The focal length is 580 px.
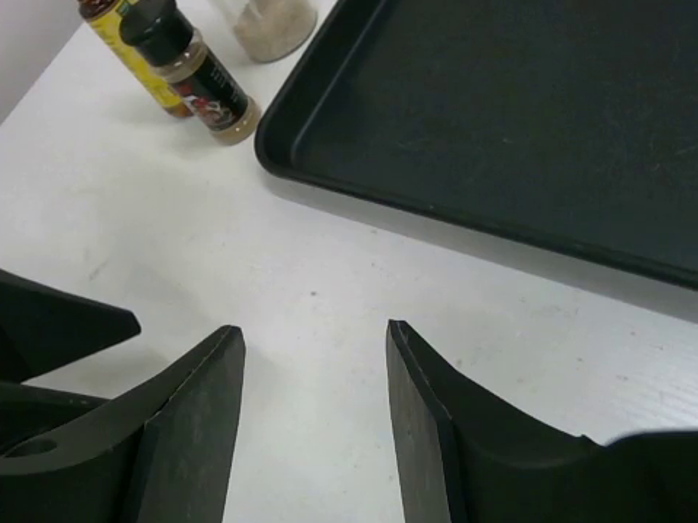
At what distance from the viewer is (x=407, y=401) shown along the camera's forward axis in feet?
0.378

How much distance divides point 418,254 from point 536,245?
0.065 meters

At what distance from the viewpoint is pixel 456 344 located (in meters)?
0.277

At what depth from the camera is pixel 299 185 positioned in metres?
0.367

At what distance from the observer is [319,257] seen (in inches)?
13.15

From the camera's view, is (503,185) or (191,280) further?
(191,280)

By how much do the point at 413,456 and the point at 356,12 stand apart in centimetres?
36.5

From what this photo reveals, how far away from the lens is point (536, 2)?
35.5 cm

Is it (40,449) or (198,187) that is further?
(198,187)

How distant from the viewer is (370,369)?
28.9cm

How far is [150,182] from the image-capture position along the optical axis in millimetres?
433

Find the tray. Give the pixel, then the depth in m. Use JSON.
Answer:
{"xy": [564, 96], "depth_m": 0.314}

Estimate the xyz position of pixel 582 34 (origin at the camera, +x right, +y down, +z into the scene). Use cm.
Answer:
(13.4, -13.0, 32.9)

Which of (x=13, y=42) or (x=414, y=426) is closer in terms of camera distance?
(x=414, y=426)

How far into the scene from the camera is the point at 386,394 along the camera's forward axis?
0.279 m

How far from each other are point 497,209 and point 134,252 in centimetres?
25.3

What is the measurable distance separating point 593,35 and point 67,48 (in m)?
0.530

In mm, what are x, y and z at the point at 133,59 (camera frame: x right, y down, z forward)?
(-153, -144, 400)
